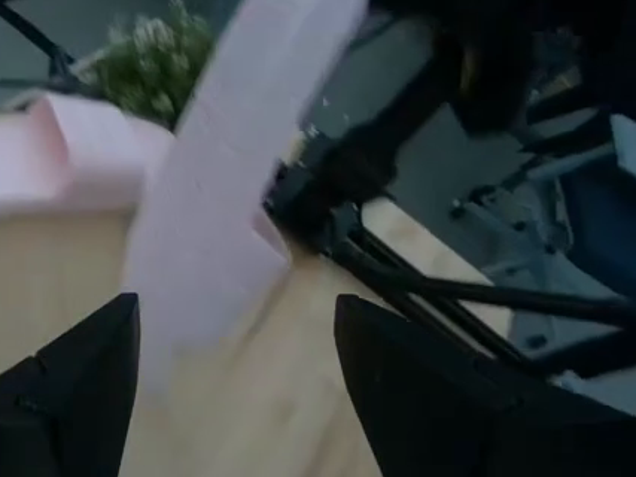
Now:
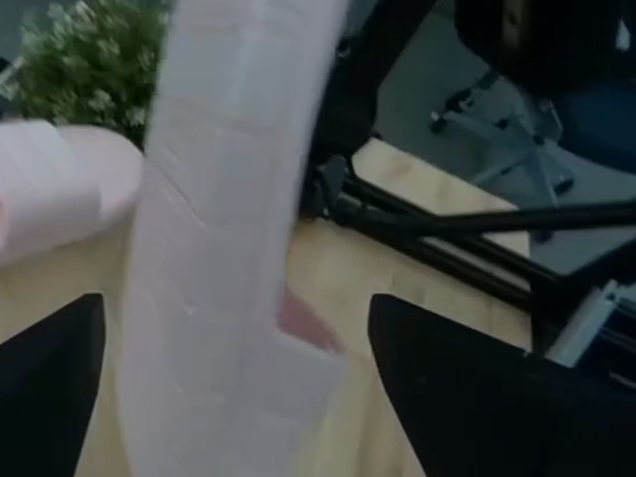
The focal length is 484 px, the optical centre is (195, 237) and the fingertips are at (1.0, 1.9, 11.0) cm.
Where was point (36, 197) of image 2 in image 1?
[96, 163]
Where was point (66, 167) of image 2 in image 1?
[124, 145]
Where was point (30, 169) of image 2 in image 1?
[96, 139]
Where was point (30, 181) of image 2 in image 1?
[94, 148]
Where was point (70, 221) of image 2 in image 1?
[116, 190]
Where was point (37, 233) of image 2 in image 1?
[88, 192]
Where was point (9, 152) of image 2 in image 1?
[83, 122]
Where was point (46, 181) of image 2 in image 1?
[107, 151]
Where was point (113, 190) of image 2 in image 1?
[156, 175]
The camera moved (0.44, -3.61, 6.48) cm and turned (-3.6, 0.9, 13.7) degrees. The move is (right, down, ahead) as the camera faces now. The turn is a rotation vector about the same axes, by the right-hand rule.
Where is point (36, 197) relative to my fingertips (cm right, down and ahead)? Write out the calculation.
Same point in image 1: (96, 163)
Lens distortion: small
Corrected for the turn = (96, 163) rotated by (3.6, -0.9, -13.7) degrees = (68, 158)
Disparity in y = 158 - 197 = -39 px
Pixels from centre = 158 - 237 = -79 px
Depth = (focal length · move down - pixels from centre · move ahead) / disparity = (484 · (-3.61) - (-79) · 6.48) / (-39) = (-1747.24 - (-511.92)) / (-39) = -1235.32 / (-39) = 31.7 cm
Right of the camera = (x - centre x) · depth / focal length = (36 - 195) · 31.7 / 484 = -10.4 cm
Down from the camera = (y - centre y) · depth / focal length = (197 - 237) · 31.7 / 484 = -2.6 cm
From the fingertips = (right, down, depth) - fingertips = (-10.4, -2.6, 31.7) - (1.0, 1.9, 11.0) = (-11.4, -4.5, 20.7) cm
If I closed now, would that point be between the fingertips? no
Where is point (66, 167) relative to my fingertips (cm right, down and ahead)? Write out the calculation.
Same point in image 1: (124, 145)
Lens distortion: small
Corrected for the turn = (124, 145) rotated by (3.6, -0.9, -13.7) degrees = (92, 134)
Disparity in y = 134 - 167 = -33 px
Pixels from centre = 134 - 237 = -103 px
Depth = (focal length · move down - pixels from centre · move ahead) / disparity = (484 · (-3.61) - (-103) · 6.48) / (-33) = (-1747.24 - (-667.44)) / (-33) = -1079.8 / (-33) = 32.7 cm
Right of the camera = (x - centre x) · depth / focal length = (66 - 195) · 32.7 / 484 = -8.7 cm
Down from the camera = (y - centre y) · depth / focal length = (167 - 237) · 32.7 / 484 = -4.7 cm
From the fingertips = (right, down, depth) - fingertips = (-8.7, -4.7, 32.7) - (1.0, 1.9, 11.0) = (-9.7, -6.6, 21.7) cm
If I closed now, would that point be between the fingertips? no
